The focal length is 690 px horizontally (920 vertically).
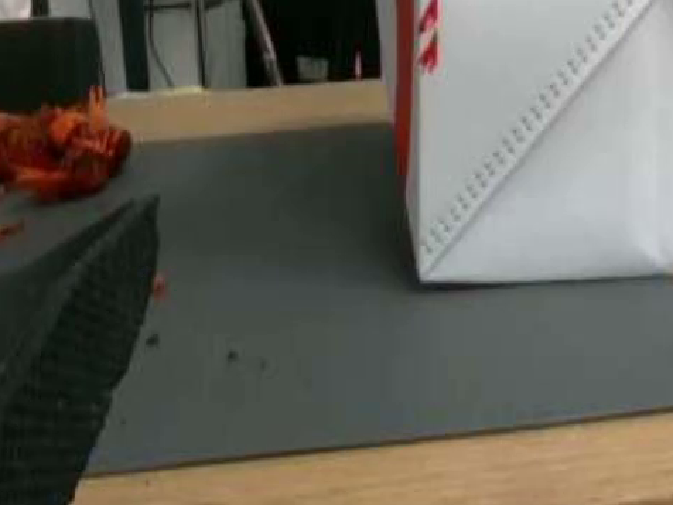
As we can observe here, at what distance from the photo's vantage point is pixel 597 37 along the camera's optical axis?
25.7cm

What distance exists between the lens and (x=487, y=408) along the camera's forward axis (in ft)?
0.696

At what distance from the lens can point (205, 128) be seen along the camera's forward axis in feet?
2.112

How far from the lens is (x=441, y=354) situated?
241 millimetres

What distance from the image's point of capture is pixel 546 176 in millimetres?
269

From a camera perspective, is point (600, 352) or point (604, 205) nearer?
point (600, 352)

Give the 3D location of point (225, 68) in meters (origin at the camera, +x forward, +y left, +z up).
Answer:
(2.475, 0.396, 0.499)

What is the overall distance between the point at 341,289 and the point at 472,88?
8.5 cm

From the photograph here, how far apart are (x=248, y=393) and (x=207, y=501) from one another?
4.4cm

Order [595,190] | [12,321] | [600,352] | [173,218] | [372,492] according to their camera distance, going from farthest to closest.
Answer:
[173,218] → [595,190] → [600,352] → [372,492] → [12,321]

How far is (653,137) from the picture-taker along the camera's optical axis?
26.3 centimetres

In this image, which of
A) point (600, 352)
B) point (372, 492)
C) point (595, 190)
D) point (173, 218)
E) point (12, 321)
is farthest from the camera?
point (173, 218)

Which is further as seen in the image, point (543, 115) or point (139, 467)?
point (543, 115)

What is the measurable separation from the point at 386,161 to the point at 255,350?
23.3 cm

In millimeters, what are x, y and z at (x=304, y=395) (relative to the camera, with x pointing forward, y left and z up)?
(229, 10, -35)

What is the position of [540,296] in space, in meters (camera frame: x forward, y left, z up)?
(0.271, -0.082, -0.013)

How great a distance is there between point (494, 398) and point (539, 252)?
7.6 centimetres

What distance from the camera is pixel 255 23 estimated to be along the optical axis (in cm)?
263.6

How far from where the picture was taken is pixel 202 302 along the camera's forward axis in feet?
0.980

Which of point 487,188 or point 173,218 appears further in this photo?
point 173,218

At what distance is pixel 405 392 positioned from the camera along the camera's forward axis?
0.737 feet

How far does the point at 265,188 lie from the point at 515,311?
21.7cm
